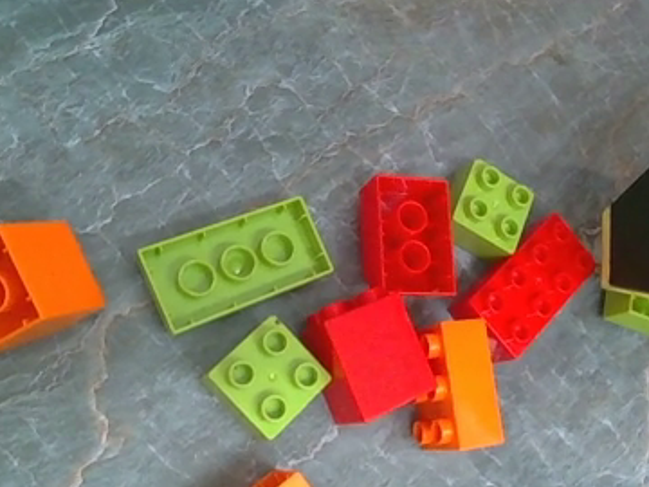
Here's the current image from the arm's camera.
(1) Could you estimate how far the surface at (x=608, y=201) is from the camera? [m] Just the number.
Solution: 0.340
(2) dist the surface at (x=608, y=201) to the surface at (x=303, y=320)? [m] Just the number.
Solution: 0.169
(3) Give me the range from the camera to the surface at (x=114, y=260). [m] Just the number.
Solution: 0.261
